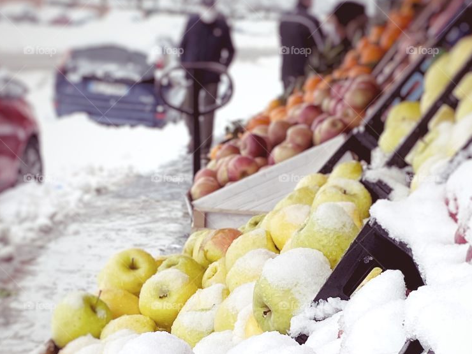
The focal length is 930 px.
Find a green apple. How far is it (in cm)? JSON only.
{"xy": [288, 287], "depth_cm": 87.9}
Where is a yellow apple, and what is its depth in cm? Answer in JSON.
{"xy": [166, 295], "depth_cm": 96.2}
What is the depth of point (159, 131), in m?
0.848
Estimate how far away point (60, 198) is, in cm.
82.9
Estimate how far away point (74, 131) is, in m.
0.807
